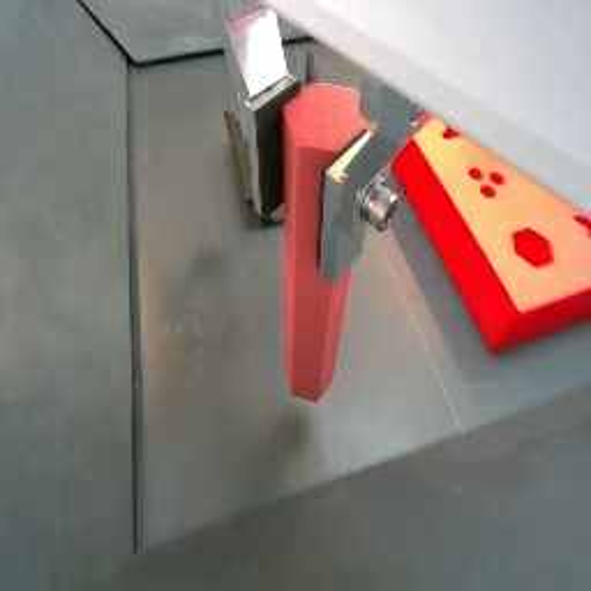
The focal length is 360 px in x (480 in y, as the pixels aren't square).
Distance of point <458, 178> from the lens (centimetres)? 34.4
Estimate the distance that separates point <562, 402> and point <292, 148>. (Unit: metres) 0.283
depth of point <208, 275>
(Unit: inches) 13.9
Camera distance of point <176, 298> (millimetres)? 340
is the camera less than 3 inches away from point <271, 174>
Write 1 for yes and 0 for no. 0
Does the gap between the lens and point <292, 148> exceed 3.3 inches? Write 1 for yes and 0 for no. 1
